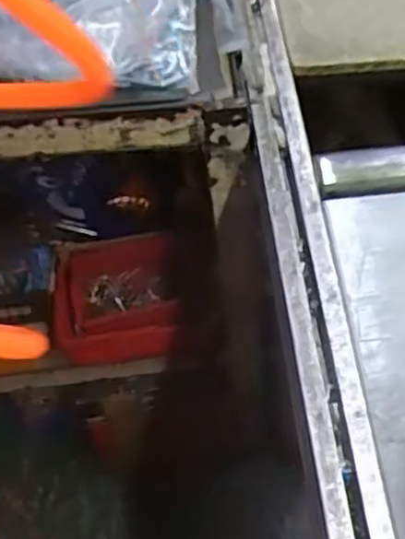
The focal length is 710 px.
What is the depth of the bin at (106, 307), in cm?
87.5
